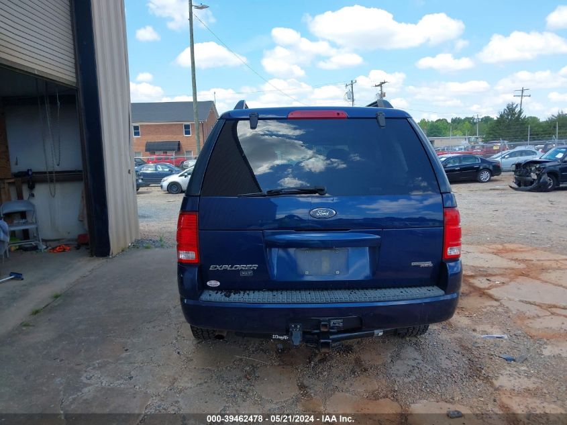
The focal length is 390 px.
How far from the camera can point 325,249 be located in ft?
8.67

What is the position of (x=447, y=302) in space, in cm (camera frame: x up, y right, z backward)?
(-62, 113, -270)

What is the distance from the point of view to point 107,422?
8.49 ft

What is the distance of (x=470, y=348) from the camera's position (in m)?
3.49

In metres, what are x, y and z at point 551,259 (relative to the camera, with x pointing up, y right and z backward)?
(-0.73, 4.17, -6.09)

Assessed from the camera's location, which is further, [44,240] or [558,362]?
[44,240]

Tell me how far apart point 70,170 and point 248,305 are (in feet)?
21.8

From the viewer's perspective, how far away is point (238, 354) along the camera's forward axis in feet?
11.3

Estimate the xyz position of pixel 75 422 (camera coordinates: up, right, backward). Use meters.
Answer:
(-1.39, -1.37, -2.59)

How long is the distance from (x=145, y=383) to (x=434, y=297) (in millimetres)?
2249

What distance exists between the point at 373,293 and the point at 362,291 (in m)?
0.08

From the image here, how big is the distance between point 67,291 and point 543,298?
583 cm

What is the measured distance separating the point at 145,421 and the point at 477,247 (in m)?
6.30

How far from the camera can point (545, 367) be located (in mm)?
3148

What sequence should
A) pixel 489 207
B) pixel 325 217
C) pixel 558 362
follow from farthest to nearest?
pixel 489 207 → pixel 558 362 → pixel 325 217

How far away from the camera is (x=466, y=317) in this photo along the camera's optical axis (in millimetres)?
4125

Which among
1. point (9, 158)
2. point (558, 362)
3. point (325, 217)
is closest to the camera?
point (325, 217)

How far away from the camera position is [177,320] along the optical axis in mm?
4113

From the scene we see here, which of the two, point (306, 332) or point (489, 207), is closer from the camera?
point (306, 332)

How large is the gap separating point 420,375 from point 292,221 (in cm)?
167

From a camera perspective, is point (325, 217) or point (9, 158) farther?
point (9, 158)

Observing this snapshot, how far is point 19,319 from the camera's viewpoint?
13.8 ft

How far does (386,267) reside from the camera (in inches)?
105
